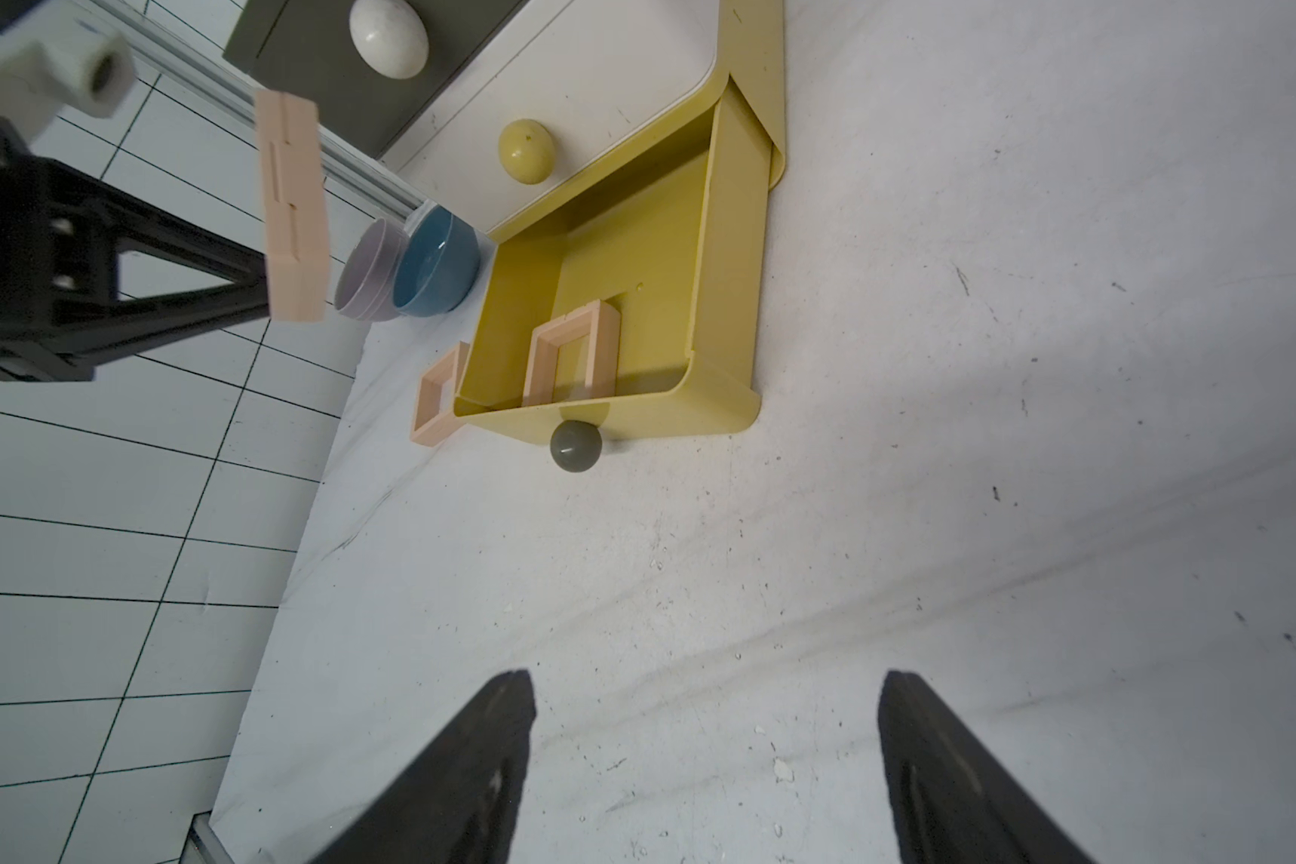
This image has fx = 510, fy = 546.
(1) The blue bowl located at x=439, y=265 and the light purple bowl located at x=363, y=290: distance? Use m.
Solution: 0.127 m
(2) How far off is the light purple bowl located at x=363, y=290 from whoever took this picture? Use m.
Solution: 0.542 m
